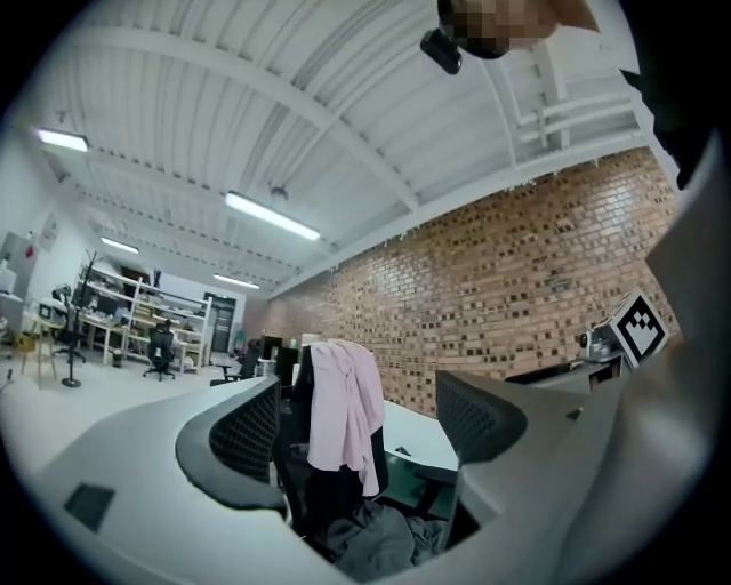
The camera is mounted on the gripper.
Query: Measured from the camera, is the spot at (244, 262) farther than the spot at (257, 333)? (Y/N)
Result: N
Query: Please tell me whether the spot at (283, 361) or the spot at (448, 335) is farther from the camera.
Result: the spot at (283, 361)
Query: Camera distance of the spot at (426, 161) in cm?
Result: Estimated at 148 cm.
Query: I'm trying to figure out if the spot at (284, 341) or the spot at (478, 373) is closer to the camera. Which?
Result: The closer one is the spot at (478, 373).
